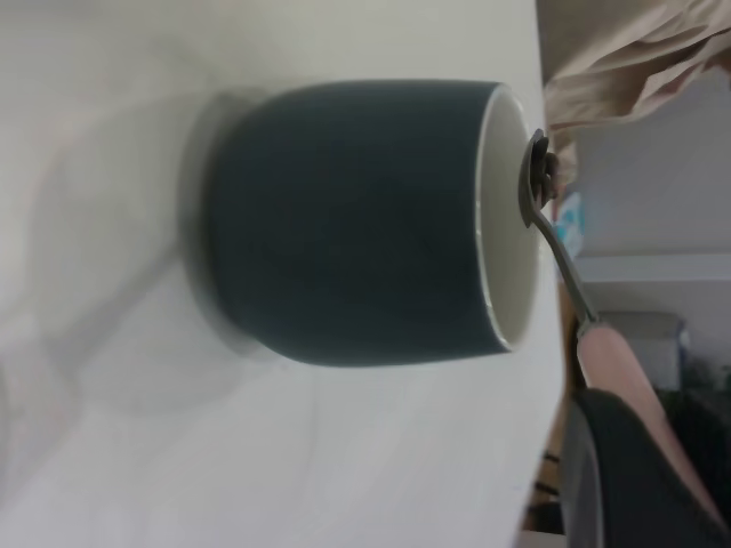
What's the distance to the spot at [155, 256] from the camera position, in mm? Maybe 202 mm.
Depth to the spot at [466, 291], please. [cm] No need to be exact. Roughly 18 cm from the viewpoint.
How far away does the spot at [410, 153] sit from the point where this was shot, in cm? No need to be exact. 18 cm.
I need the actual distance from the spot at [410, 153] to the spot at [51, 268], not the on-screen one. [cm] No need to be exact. That's roughly 9 cm.
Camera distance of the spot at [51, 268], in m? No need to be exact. Its depth is about 0.17 m.
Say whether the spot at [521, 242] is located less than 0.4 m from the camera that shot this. yes
